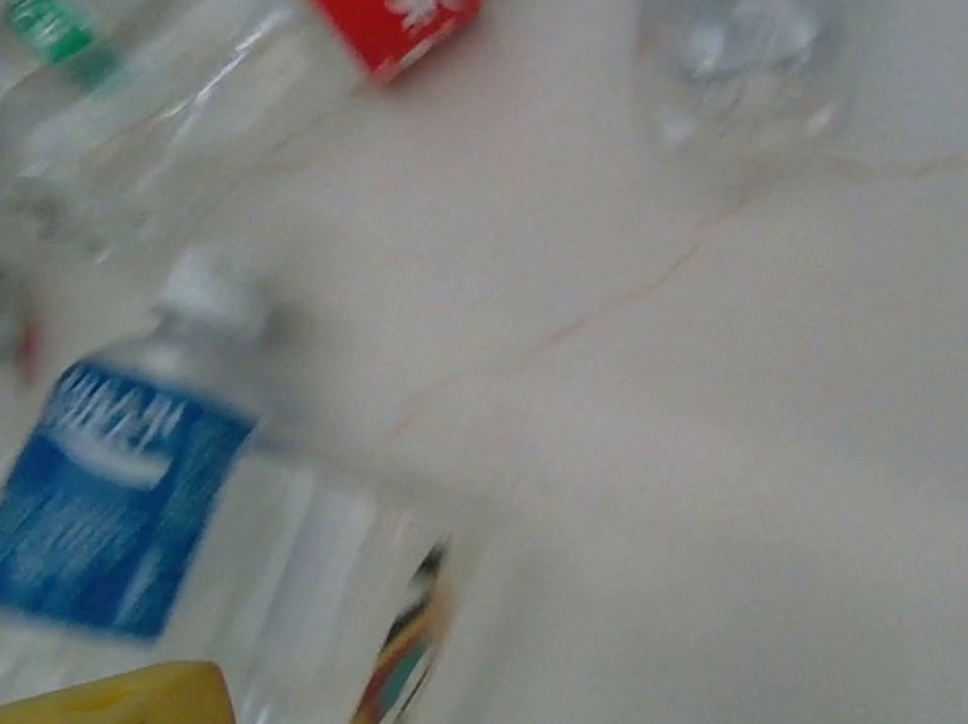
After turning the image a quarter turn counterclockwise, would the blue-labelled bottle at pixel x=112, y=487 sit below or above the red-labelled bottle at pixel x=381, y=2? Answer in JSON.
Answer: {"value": "below"}
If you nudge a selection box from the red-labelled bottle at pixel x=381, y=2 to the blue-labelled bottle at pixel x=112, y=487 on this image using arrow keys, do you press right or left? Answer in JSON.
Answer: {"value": "left"}
